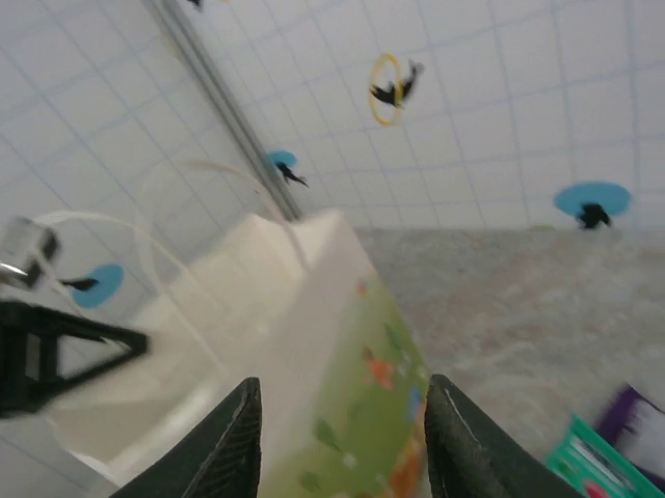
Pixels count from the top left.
Question: How far sideways must you move the gripper to be aligned with the purple packet at column 631, row 424?
[A] 236 millimetres left
[B] 236 millimetres right
Answer: B

Question: is the green packet at column 585, row 461 left of the jaws
[A] No
[B] Yes
Answer: A

Question: Please tell me if, in the camera image, the end effector must shift up or down to be aimed at the green packet at column 585, row 461.
[A] down
[B] up
Answer: A

